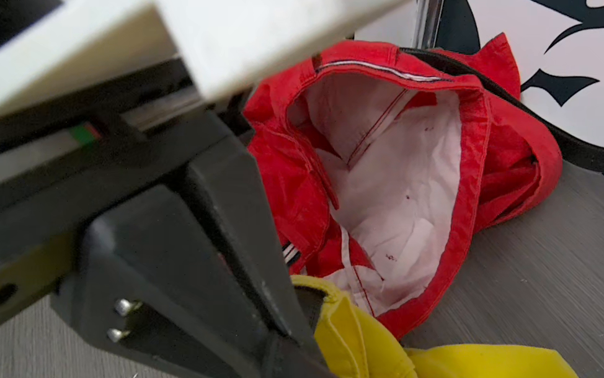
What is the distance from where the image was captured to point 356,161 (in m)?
0.427

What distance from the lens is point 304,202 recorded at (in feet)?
1.338

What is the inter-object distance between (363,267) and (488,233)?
0.560 ft

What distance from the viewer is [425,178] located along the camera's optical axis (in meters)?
0.381

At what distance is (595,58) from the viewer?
531 millimetres

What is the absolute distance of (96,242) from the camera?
0.097m

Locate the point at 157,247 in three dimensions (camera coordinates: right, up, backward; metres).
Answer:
(-0.034, -0.014, -0.102)

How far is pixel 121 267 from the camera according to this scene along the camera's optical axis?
99 millimetres

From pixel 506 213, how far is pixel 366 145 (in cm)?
15.6

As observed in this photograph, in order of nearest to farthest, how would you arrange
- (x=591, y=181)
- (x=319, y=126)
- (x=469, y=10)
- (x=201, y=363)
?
1. (x=201, y=363)
2. (x=319, y=126)
3. (x=591, y=181)
4. (x=469, y=10)

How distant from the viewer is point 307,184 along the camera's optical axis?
1.352 feet

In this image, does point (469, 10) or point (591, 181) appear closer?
point (591, 181)

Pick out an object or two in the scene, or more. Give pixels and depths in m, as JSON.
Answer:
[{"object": "black belt", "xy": [593, 154], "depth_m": 0.522}]

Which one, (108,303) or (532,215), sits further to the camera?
(532,215)

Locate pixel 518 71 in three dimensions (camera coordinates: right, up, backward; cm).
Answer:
(33.6, 16.6, -64.6)

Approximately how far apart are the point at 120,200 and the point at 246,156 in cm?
3.5

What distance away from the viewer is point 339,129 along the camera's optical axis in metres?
0.434

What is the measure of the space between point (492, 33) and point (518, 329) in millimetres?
503
